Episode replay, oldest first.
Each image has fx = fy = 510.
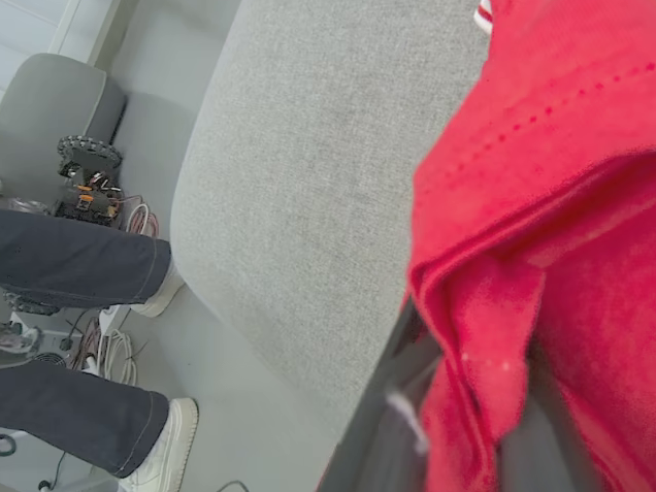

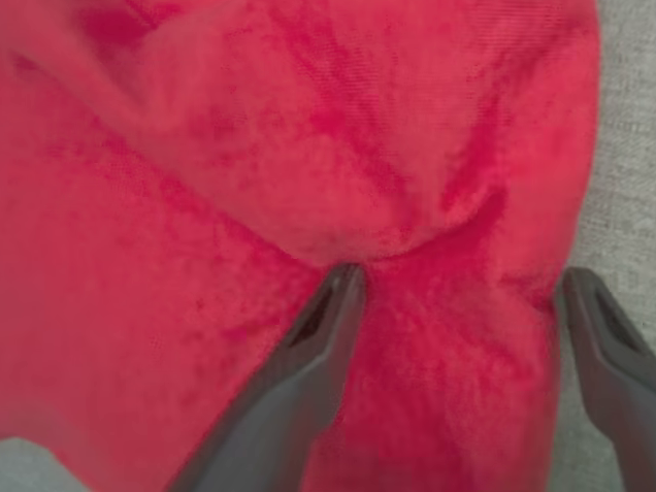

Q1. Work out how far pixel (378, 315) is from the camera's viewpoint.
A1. The camera is 11.1 centimeters from pixel (378, 315).

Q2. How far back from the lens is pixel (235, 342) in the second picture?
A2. It's about 12.7 centimeters away.

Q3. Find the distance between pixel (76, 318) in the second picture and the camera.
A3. 14.2 centimeters, roughly.

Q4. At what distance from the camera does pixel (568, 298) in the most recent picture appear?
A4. Maybe 9.1 centimeters.

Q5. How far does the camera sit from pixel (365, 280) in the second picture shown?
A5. About 10.9 centimeters.

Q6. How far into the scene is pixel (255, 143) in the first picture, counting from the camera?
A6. Somewhere near 39.0 centimeters.

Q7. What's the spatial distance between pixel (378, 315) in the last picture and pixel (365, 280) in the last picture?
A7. Roughly 0.9 centimeters.

